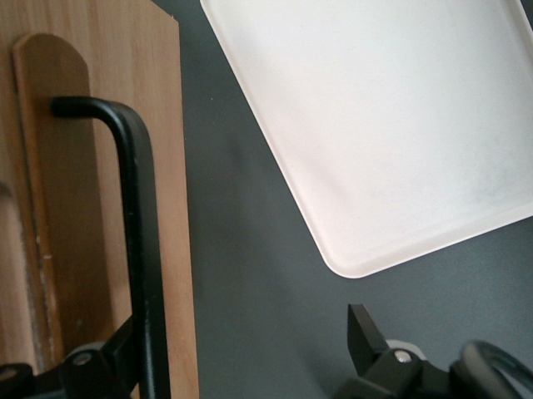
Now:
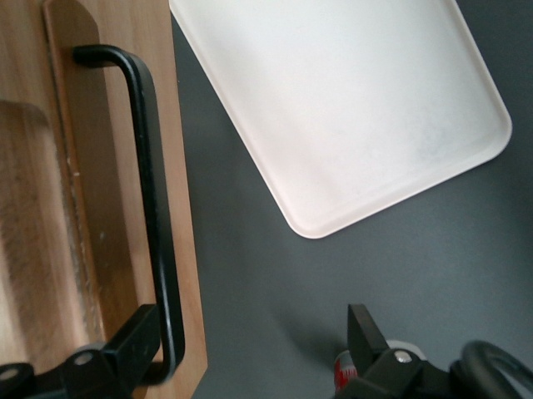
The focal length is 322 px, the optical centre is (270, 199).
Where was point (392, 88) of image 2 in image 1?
[450, 121]
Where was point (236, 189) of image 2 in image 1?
[268, 219]
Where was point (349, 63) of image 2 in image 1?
[404, 91]
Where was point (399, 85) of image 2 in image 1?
[458, 118]
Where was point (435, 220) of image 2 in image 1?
[487, 267]
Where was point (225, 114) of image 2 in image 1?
[261, 137]
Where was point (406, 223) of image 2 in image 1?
[455, 267]
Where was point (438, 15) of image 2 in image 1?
[509, 44]
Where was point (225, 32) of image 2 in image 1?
[267, 48]
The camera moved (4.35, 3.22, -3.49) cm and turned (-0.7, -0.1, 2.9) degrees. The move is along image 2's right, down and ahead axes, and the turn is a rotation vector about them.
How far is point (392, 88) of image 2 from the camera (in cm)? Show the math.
In image 1: (450, 121)
Lens distortion: small
With the camera's turn undone = (450, 121) rotated by (0.7, 0.1, -2.9) degrees = (447, 108)
Shift in x = 447 - 392 = 55 px
Pixels from centre = 447 - 270 = 177 px
Depth = (focal length * move right - pixels from centre * move ahead) / shift = (322 * 4.35 - 177 * (-3.49)) / 55 = (1400.7 - (-617.73)) / 55 = 2018.43 / 55 = 36.7 cm
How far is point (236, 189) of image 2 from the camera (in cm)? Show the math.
In image 1: (268, 219)
Lens distortion: small
With the camera's turn undone = (268, 219) rotated by (0.7, 0.1, -2.9) degrees = (269, 215)
Shift in x = 269 - 236 = 33 px
Pixels from centre = 269 - 270 = -1 px
Depth = (focal length * move right - pixels from centre * move ahead) / shift = (322 * 4.35 - (-1) * (-3.49)) / 33 = (1400.7 - 3.49) / 33 = 1397.21 / 33 = 42.3 cm
